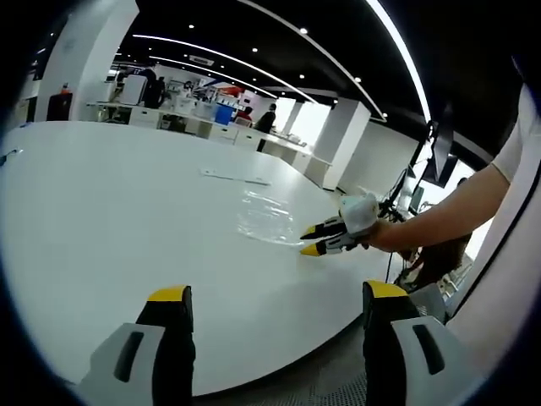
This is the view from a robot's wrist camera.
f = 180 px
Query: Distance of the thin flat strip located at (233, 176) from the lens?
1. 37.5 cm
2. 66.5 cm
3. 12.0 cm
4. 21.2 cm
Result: 2
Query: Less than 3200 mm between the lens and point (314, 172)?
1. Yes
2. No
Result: 2
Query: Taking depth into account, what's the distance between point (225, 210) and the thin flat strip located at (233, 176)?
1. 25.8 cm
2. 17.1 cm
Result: 1
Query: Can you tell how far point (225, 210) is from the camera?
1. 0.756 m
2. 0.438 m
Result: 2
